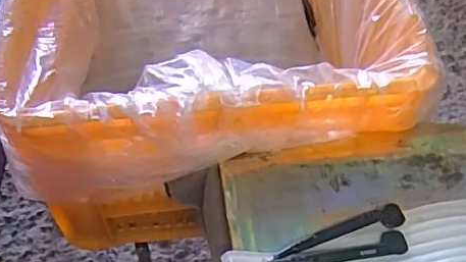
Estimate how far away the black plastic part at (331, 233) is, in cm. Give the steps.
Opposite edges: (273, 257), (404, 221)
Real span ~ 9.6 cm
Apparent span = sqrt((404 - 273)**2 + (257 - 221)**2) = 136 px
Focal length ~ 580 px
Distance from the camera = focal length * real span / apparent span = 580 * 9.6 / 136 = 40.9 cm
